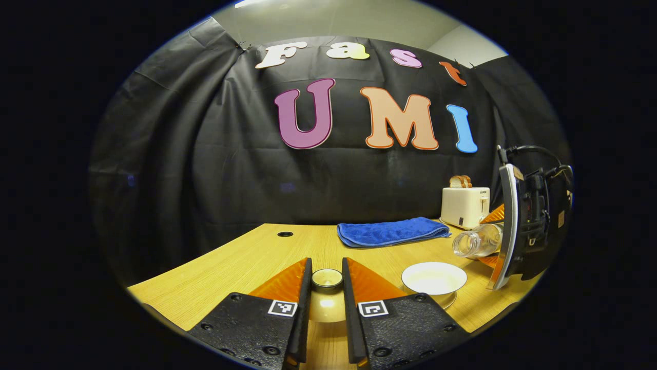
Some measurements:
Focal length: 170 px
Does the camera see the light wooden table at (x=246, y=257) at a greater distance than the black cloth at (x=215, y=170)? No.
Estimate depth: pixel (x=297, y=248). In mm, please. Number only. 408
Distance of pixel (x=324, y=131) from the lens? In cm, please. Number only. 57.2
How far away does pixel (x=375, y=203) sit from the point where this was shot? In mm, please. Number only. 631
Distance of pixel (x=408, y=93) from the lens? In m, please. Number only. 0.580
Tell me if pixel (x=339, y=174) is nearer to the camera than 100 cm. Yes.
